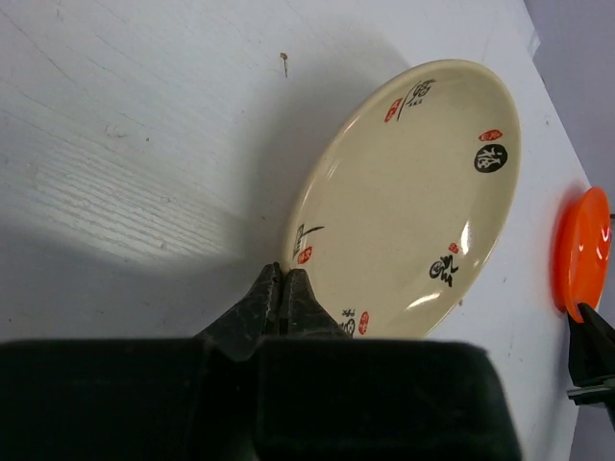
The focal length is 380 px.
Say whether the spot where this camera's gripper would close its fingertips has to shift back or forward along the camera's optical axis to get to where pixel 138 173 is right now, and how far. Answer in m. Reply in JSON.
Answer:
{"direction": "back", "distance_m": 0.024}

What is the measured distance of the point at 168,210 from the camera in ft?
0.436

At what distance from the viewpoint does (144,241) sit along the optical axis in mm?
128

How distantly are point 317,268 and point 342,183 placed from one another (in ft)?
0.127

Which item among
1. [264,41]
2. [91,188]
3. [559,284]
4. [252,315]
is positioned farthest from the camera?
[559,284]

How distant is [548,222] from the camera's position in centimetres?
37.2

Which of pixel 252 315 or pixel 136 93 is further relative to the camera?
pixel 136 93

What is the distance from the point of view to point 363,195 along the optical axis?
0.580ft

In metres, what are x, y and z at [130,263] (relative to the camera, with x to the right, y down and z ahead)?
(-0.057, 0.010, 0.126)

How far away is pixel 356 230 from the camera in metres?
0.180

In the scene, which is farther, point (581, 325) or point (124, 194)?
point (581, 325)

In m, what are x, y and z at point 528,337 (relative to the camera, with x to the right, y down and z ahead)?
(0.220, 0.100, 0.361)

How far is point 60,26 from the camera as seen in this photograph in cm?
10.9

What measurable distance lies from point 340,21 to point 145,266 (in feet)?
0.469

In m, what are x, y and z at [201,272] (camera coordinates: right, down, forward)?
(-0.037, 0.014, 0.141)

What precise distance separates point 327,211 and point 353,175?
0.83 inches

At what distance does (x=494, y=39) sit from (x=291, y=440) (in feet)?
1.086

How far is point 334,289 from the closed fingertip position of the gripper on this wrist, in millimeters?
36

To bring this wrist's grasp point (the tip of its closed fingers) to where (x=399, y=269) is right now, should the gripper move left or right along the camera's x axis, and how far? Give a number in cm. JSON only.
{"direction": "right", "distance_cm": 5.9}

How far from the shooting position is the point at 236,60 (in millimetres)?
145

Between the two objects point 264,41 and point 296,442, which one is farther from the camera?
point 264,41

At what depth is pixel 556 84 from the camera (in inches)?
15.26

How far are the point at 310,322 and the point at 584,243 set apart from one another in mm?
462

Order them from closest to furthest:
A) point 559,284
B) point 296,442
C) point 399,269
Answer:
point 296,442, point 399,269, point 559,284

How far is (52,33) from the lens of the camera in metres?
0.108

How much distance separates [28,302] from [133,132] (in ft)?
0.199

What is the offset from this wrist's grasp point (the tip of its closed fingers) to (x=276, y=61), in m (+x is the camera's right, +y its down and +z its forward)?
(-0.005, -0.089, 0.007)
